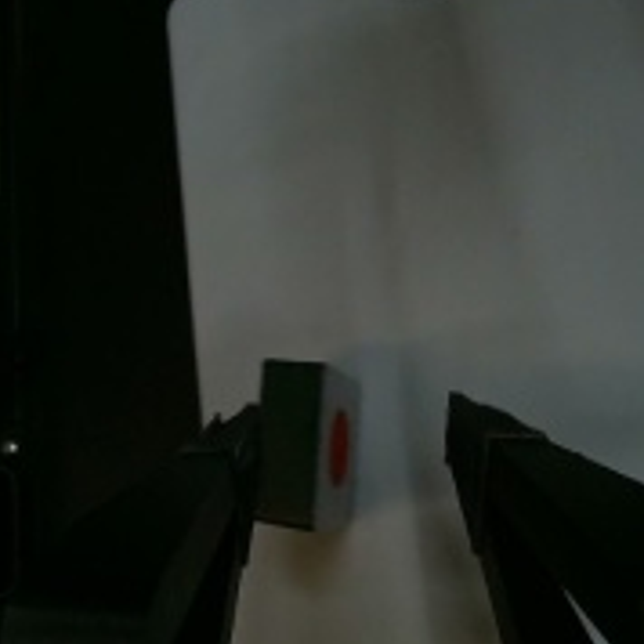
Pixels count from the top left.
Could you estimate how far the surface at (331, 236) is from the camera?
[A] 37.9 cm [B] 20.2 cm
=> B
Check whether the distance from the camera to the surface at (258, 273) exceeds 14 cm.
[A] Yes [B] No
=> A
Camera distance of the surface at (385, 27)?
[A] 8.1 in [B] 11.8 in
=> A
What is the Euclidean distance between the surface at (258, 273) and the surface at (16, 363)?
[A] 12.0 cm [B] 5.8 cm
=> A
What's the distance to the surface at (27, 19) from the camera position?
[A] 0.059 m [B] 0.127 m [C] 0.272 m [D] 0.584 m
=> C
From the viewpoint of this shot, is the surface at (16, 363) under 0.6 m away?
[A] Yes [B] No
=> A
